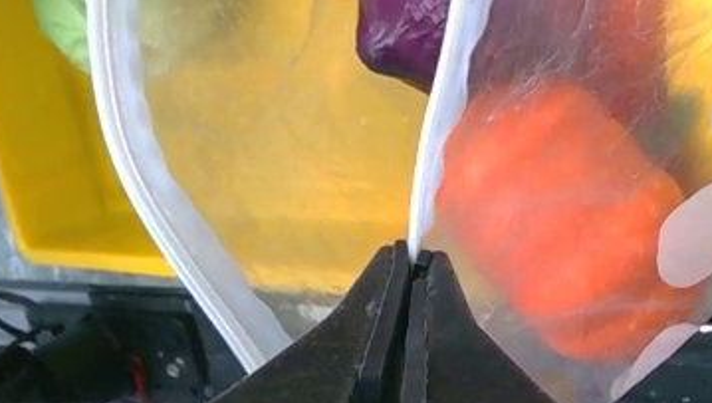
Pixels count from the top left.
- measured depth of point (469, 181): 0.150 m.
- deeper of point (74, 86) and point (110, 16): Point (74, 86).
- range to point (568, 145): 0.169 m.
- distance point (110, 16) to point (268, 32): 0.058 m.
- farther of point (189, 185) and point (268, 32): Point (268, 32).
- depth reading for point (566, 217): 0.175 m.
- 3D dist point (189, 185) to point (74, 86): 0.440 m.
